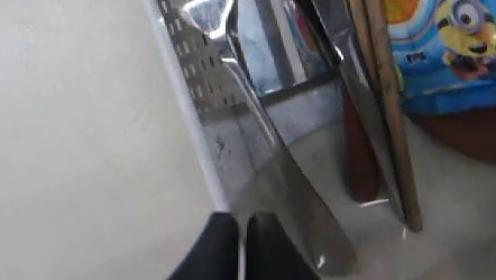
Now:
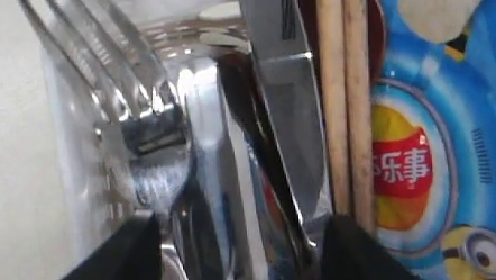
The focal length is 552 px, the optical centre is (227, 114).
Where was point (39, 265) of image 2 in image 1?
[130, 112]
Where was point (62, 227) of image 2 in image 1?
[140, 81]
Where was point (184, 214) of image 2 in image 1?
[233, 33]
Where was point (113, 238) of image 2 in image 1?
on the gripper
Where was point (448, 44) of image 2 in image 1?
out of view
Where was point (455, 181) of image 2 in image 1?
out of view
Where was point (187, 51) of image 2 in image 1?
out of view
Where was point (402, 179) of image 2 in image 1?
out of view
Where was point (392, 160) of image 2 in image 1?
out of view
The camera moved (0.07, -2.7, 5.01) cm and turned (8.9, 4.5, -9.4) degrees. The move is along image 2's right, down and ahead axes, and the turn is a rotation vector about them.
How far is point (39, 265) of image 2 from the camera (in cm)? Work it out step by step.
Match in image 1: (130, 112)
Lens distortion: small
Corrected for the turn = (130, 112) rotated by (-8.9, -4.5, 9.4) degrees = (78, 179)
Disparity in y = 179 − 265 = -86 px
Pixels from centre = 179 − 114 = 65 px
Depth = (focal length × move down − pixels from centre × move ahead) / disparity = (552 × (-2.7) − 65 × 5.01) / (-86) = (-1490.4 − 325.65) / (-86) = -1816.05 / (-86) = 21.1 cm
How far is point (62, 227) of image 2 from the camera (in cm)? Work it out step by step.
Match in image 1: (140, 81)
Lens distortion: small
Corrected for the turn = (140, 81) rotated by (-8.9, -4.5, 9.4) degrees = (95, 149)
Disparity in y = 149 − 227 = -78 px
Pixels from centre = 149 − 114 = 35 px
Depth = (focal length × move down − pixels from centre × move ahead) / disparity = (552 × (-2.7) − 35 × 5.01) / (-78) = (-1490.4 − 175.35) / (-78) = -1665.75 / (-78) = 21.4 cm
